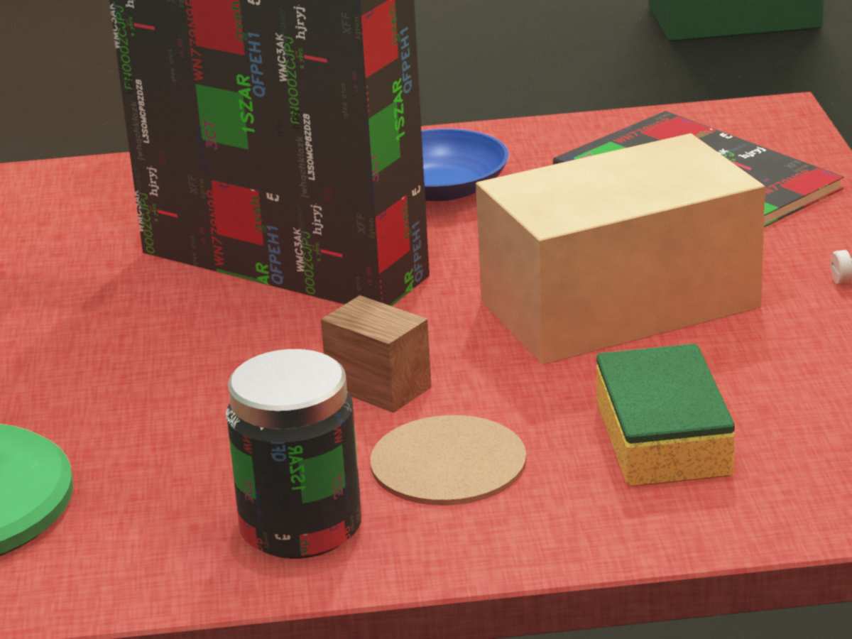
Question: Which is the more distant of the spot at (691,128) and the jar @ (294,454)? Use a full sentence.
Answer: Between the spot at (691,128) and the jar @ (294,454), the greater distance from the camera belongs to the spot at (691,128).

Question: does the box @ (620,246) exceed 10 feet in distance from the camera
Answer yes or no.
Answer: No

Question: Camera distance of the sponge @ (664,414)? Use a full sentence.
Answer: Seen from the camera, the sponge @ (664,414) lies at a depth of 3.9 feet.

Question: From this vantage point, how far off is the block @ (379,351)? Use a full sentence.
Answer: The camera is separated from the block @ (379,351) by 4.1 feet.

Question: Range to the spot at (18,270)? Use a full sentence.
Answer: The depth of the spot at (18,270) is 4.8 feet.

